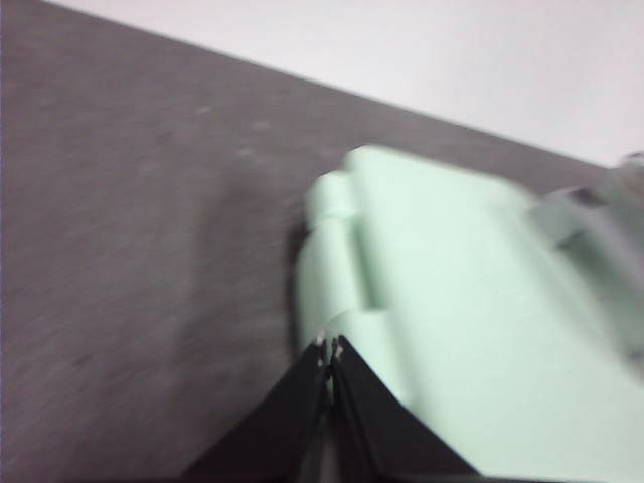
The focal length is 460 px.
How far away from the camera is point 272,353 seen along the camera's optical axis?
0.924 feet

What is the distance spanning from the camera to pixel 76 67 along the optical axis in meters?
0.47

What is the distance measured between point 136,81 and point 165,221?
0.24 metres

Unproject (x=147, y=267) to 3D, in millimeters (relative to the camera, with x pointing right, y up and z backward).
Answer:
(-119, -16, -299)

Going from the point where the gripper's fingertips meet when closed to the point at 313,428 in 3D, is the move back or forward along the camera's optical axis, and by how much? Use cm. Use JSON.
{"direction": "back", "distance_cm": 3.2}

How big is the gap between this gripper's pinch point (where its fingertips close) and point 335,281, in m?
0.12

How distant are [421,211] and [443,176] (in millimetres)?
69

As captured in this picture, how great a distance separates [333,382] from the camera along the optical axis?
106 mm

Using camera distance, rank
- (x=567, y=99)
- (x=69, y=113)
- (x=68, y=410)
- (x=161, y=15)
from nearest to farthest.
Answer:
1. (x=68, y=410)
2. (x=69, y=113)
3. (x=161, y=15)
4. (x=567, y=99)

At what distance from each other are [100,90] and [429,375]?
16.86 inches

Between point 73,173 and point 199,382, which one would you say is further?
point 73,173

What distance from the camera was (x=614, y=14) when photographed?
2.251ft

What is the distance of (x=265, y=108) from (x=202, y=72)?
9.4cm

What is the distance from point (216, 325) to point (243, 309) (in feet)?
0.07

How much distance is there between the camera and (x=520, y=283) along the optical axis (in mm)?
269

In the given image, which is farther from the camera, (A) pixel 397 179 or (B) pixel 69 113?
(B) pixel 69 113

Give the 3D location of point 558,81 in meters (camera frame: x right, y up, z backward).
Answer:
(0.373, 0.263, -0.748)

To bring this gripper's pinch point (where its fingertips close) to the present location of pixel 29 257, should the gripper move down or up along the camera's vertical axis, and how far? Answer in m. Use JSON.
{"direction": "up", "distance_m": 0.021}

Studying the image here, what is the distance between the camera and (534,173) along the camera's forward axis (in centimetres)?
71.6

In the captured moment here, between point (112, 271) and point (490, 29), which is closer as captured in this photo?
point (112, 271)

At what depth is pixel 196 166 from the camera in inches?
16.10

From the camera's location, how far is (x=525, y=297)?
25.9 cm

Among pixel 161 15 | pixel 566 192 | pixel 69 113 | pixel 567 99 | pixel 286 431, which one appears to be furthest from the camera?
pixel 567 99

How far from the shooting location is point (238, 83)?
591 mm

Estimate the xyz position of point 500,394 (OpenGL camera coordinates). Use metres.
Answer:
(0.073, -0.065, -0.196)

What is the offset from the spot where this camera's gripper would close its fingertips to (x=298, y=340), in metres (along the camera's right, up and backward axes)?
(-0.021, -0.034, -0.173)

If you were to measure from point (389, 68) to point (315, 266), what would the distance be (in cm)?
51.6
